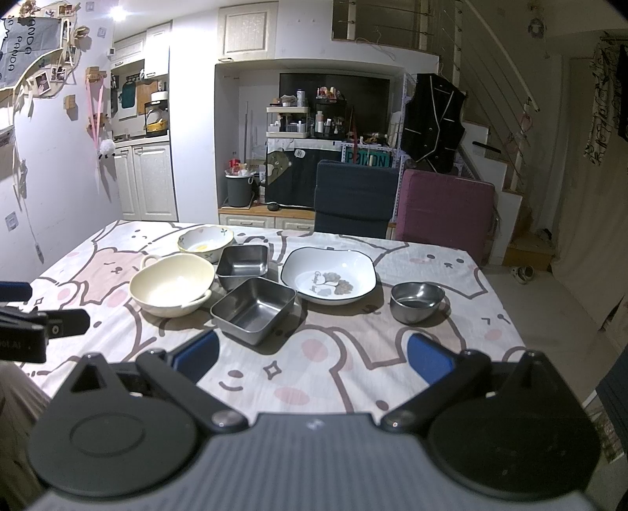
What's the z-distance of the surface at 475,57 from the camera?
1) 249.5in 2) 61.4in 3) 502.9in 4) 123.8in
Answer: 2
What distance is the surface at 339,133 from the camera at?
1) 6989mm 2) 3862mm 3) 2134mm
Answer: 3
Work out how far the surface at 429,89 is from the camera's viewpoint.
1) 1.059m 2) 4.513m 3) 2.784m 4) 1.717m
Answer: 4
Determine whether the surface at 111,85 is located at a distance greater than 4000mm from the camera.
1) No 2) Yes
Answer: 1
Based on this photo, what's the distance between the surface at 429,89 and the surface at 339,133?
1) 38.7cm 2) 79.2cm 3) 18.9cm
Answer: 2
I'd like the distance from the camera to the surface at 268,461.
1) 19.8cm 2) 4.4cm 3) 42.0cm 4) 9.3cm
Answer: 2
